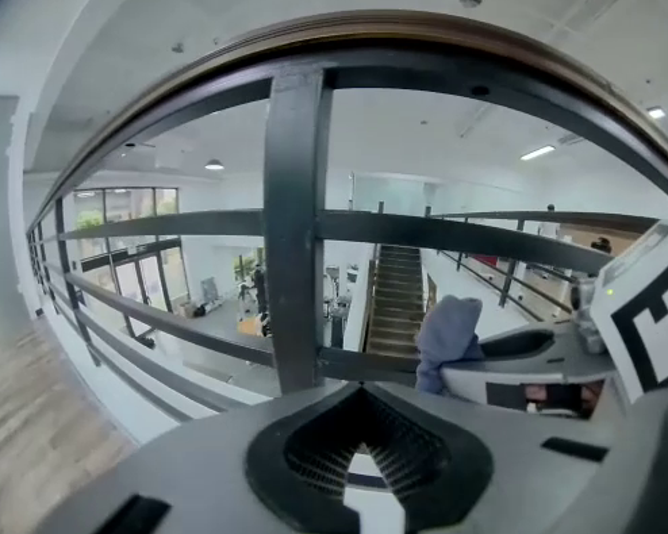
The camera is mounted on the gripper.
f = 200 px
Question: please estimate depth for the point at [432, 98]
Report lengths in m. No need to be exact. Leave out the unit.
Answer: 3.6

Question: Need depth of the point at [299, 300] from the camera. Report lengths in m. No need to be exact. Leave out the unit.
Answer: 0.2

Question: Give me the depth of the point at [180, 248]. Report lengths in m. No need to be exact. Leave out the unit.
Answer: 6.9

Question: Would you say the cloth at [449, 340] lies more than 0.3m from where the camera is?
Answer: no

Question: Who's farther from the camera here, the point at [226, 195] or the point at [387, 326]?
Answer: point at [226, 195]

